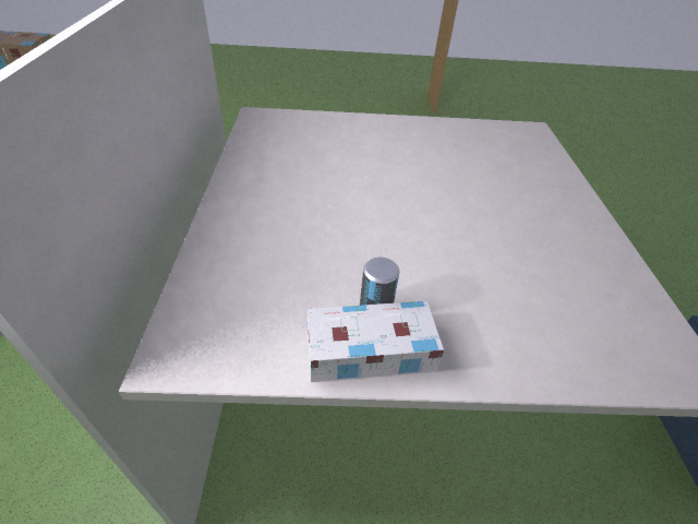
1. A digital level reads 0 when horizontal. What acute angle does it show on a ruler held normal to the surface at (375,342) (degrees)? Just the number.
90
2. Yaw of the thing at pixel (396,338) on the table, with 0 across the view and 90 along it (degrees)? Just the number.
7
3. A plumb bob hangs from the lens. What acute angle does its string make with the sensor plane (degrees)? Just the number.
44
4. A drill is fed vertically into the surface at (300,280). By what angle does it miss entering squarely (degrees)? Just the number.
0
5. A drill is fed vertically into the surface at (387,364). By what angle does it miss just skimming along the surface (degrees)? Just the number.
0
